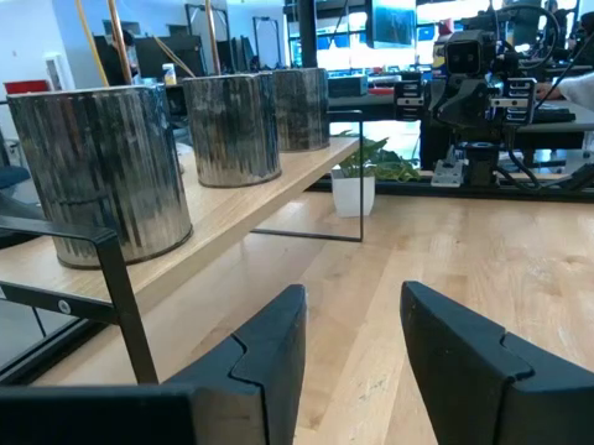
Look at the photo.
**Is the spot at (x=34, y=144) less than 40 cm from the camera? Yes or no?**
Yes

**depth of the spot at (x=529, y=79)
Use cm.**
47.9 cm

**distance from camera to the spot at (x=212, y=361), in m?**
0.065 m

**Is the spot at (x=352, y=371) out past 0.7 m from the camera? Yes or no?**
No

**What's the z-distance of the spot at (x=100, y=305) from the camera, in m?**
0.182 m

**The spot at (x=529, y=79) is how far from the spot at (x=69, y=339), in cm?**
59.0 cm

